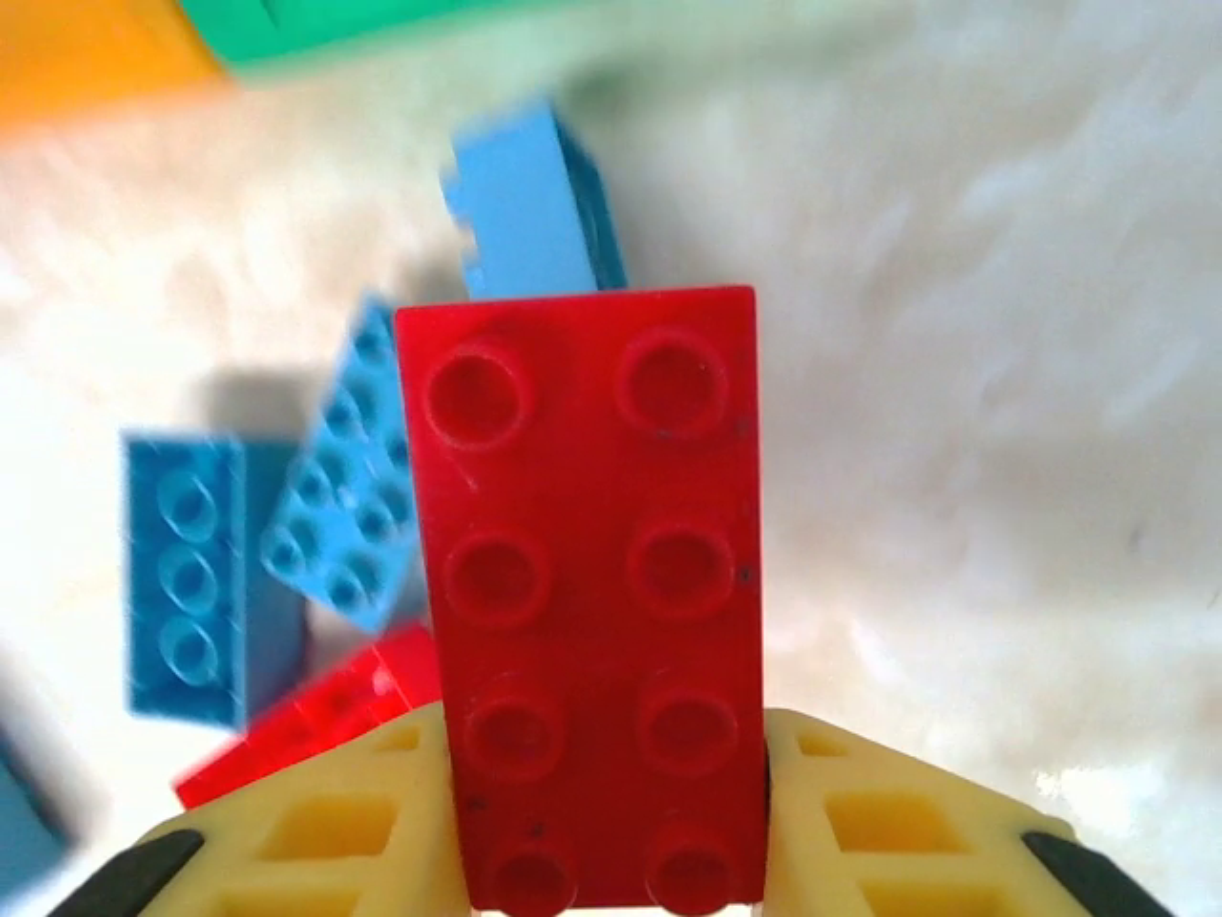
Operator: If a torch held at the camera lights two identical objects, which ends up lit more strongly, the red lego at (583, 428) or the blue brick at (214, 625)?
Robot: the red lego
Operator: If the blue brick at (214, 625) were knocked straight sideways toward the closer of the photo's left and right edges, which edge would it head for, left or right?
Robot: left
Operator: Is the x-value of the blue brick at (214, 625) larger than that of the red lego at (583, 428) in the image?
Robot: no
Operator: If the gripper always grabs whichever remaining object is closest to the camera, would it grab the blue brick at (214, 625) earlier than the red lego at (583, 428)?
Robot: no
